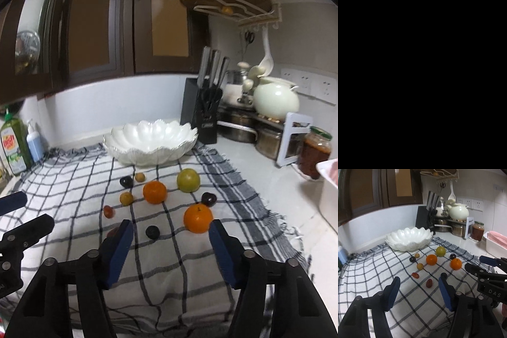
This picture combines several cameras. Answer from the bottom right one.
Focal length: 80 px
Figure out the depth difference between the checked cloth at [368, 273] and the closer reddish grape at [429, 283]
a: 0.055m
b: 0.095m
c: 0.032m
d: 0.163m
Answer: a
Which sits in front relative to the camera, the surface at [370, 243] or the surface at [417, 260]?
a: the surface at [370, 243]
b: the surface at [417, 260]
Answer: b
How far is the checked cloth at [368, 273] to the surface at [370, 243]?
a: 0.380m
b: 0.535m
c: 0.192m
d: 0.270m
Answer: d
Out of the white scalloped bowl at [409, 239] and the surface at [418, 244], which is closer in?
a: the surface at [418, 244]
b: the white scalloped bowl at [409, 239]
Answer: a
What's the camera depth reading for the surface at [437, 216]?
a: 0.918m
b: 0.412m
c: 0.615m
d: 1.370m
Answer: c
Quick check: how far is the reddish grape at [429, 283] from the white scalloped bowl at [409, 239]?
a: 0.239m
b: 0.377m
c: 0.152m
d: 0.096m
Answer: b
